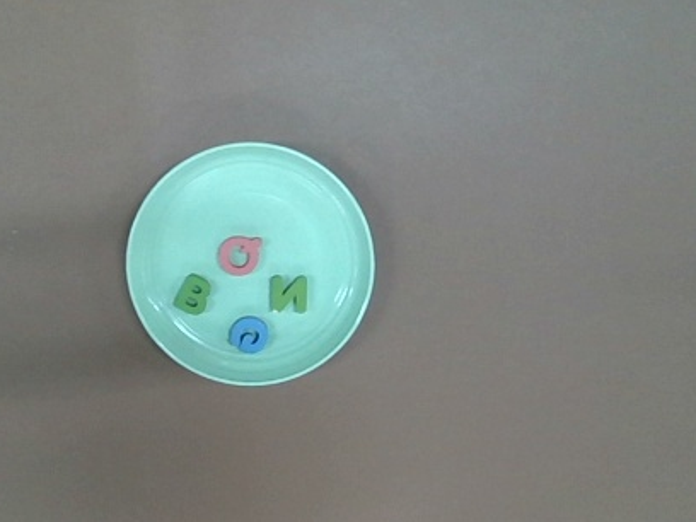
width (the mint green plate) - 20 cm
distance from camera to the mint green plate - 53 cm
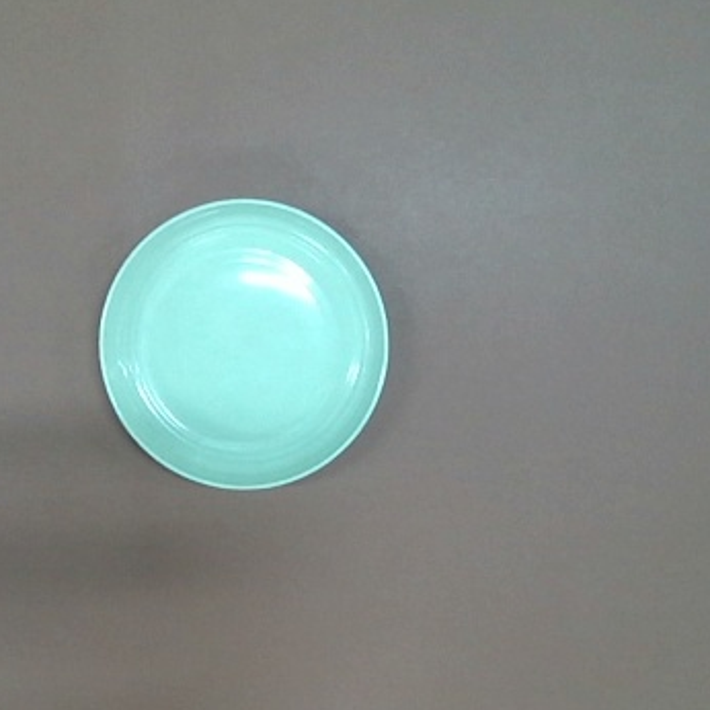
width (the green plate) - 20 cm
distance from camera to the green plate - 56 cm
